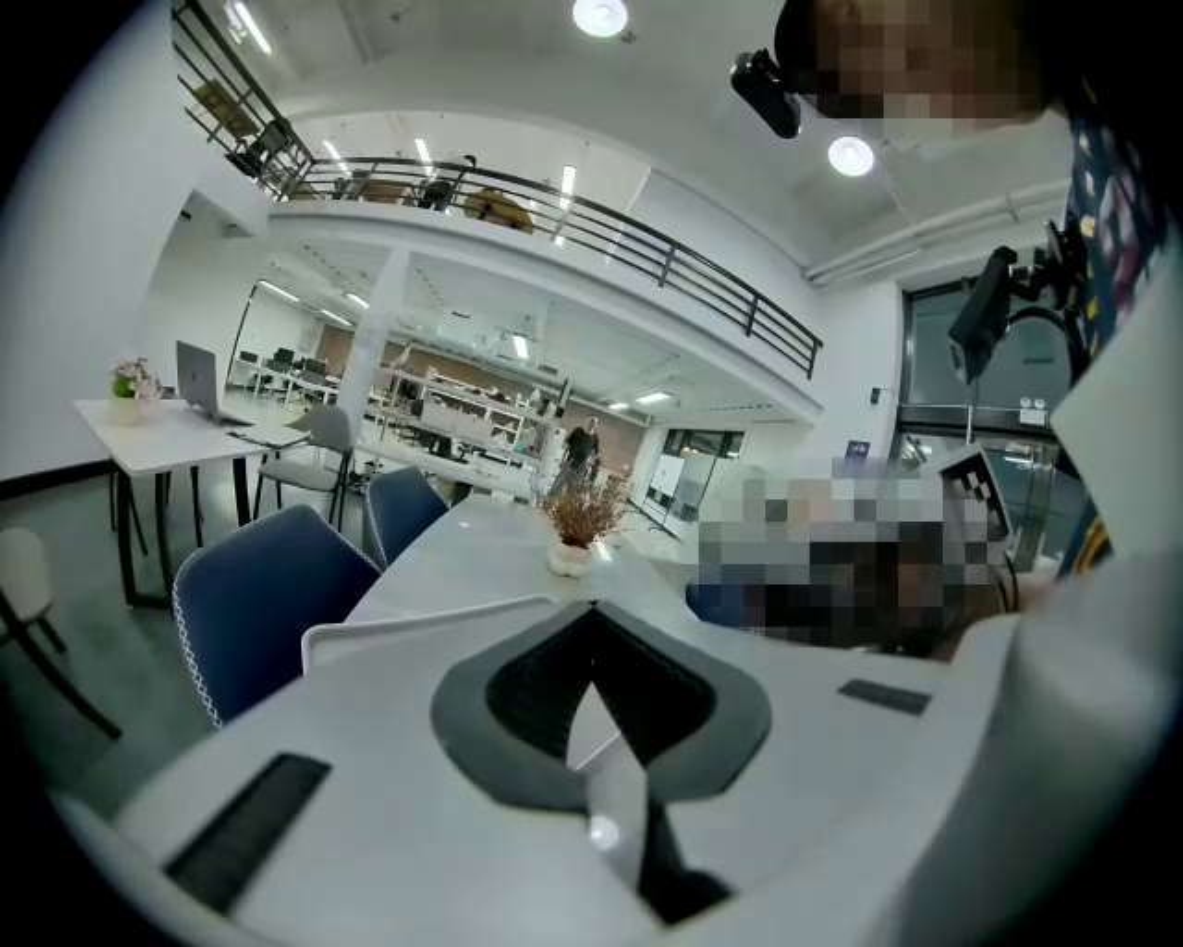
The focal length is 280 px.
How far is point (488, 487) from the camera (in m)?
2.67
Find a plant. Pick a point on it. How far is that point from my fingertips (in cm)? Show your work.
Where the fingertips would meet: pixel (611, 596), depth ≈ 11.0 cm
Plant: pixel (585, 511), depth ≈ 60.3 cm
Forward = object depth - fingertip depth = 60.3 - 11.0 = 49.3 cm
Right of the fingertips ≈ -2.5 cm
Down from the fingertips ≈ 4.2 cm
Straight-line distance = sqrt(forward^2 + right^2 + down^2) = sqrt(49.3^2 + (-2.5)^2 + 4.2^2) = 49.5 cm
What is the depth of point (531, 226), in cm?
260.9
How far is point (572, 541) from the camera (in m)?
0.64
